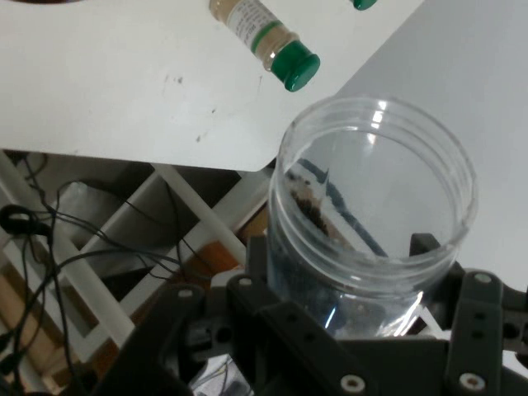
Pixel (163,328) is 227 millimetres above the tabletop.
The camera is 250 millimetres above the tabletop.
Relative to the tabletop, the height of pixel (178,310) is 225 millimetres.
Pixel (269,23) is 54 millimetres above the tabletop.
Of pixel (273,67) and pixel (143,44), pixel (273,67) is higher.
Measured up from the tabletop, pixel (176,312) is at 225 millimetres.
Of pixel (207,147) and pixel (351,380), pixel (207,147) is lower.
